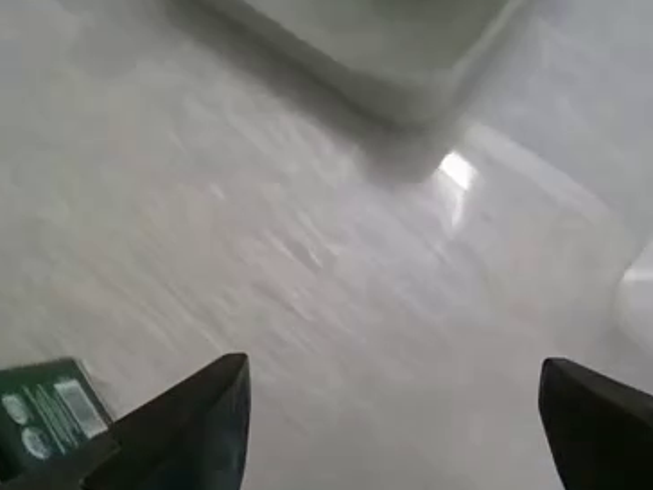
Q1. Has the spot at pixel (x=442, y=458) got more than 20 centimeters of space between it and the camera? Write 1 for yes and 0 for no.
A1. 1

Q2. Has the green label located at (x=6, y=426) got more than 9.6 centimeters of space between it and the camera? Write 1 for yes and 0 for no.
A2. 1

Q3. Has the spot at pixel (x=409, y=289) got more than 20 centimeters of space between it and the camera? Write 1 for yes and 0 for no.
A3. 1

